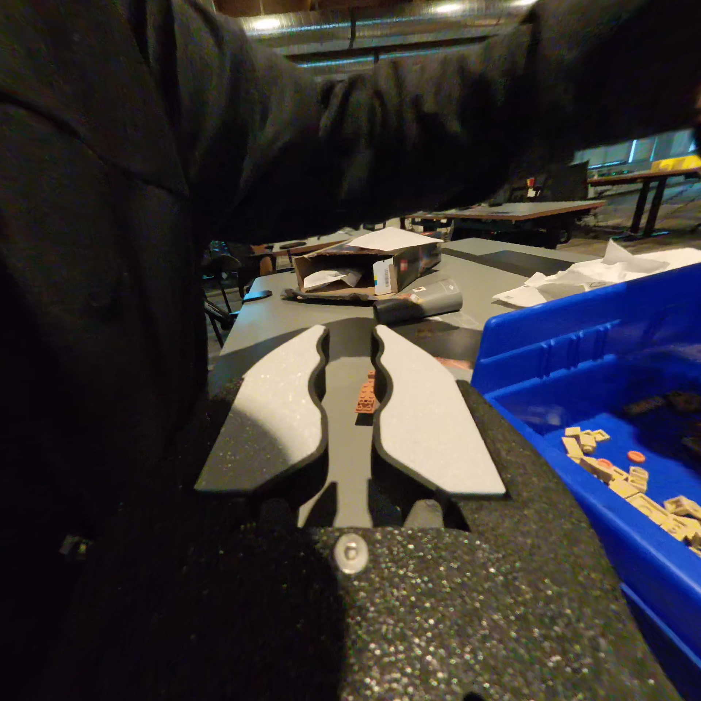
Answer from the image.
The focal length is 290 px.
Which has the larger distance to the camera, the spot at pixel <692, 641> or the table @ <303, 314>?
the table @ <303, 314>
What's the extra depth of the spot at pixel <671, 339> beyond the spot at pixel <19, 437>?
~10 centimeters
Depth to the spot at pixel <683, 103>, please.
~23 centimeters
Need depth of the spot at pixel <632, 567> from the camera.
~11 centimeters
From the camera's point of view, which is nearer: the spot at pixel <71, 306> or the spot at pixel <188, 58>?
the spot at pixel <71, 306>
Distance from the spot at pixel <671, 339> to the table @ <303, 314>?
~48 centimeters
